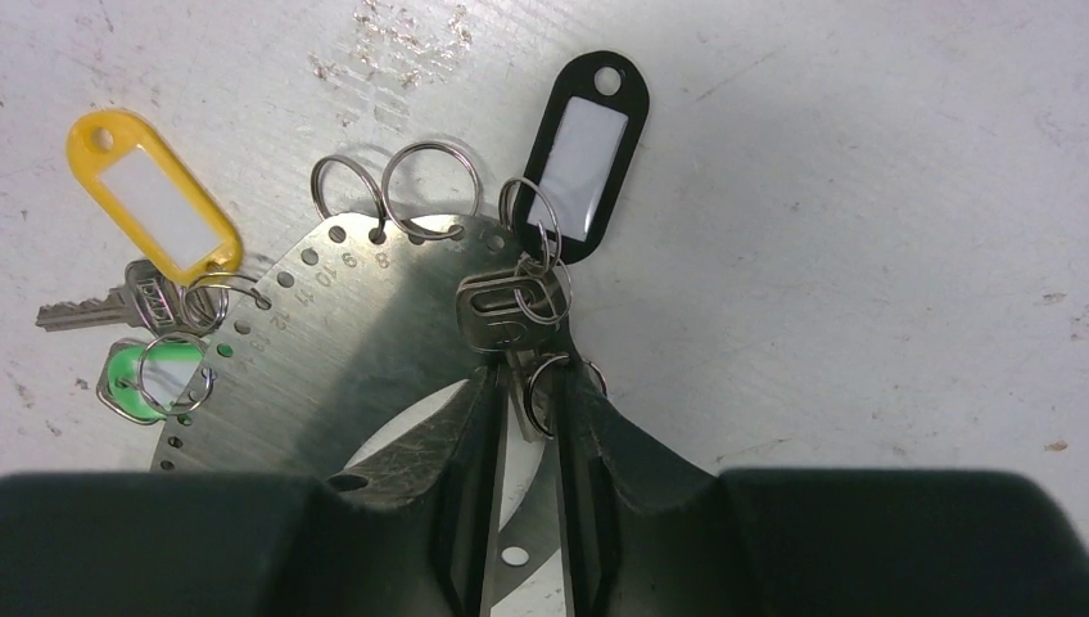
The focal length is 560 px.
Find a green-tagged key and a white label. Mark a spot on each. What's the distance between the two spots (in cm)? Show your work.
Green-tagged key: pixel (171, 363), depth ≈ 16.1 cm
White label: pixel (591, 125), depth ≈ 12.8 cm
Difference in the image plane ≈ 13.2 cm
Depth difference = 16.1 - 12.8 = 3.3 cm
Straight-line distance = √(difference in the image plane² + depth difference²) = √(13.2² + 3.3²) = 13.6 cm
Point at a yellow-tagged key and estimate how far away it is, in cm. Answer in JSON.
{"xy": [130, 172], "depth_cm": 13.9}
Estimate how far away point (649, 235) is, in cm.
13.8
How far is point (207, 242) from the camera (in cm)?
14.5
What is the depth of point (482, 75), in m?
0.13
